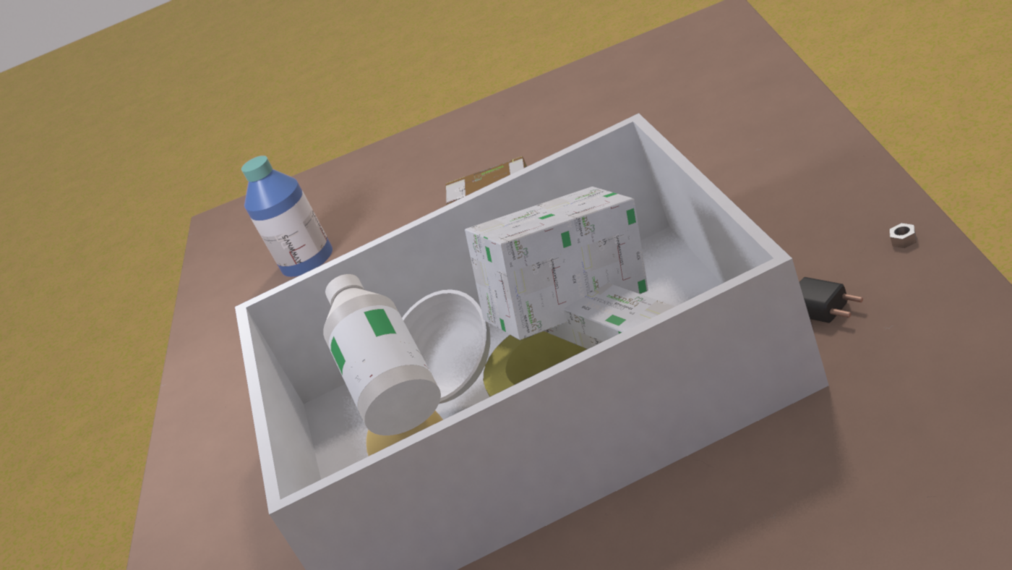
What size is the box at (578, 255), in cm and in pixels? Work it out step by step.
Real size ≈ 13.6 cm
Edges: (477, 289), (639, 235)
Size in pixels = sqrt((639 - 477)^2 + (289 - 235)^2) = 171 px
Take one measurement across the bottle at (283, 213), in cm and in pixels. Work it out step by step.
Real size ≈ 6.3 cm
Edges: (256, 228), (307, 200)
Size in pixels = sqrt((307 - 256)^2 + (228 - 200)^2) = 58 px
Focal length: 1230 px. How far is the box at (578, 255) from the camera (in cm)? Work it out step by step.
Depth = focal length * real size / size in pixels = 1230 * 13.6 / 171 = 97.8 cm
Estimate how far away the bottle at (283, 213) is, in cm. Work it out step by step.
Depth = focal length * real size / size in pixels = 1230 * 6.3 / 58 = 133.6 cm
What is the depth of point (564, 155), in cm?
110.1
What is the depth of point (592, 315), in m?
0.947
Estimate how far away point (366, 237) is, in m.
1.374
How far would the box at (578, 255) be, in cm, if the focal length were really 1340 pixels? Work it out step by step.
Depth = focal length * real size / size in pixels = 1340 * 13.6 / 171 = 106.6 cm
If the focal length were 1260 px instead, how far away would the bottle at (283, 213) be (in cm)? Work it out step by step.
Depth = focal length * real size / size in pixels = 1260 * 6.3 / 58 = 136.9 cm
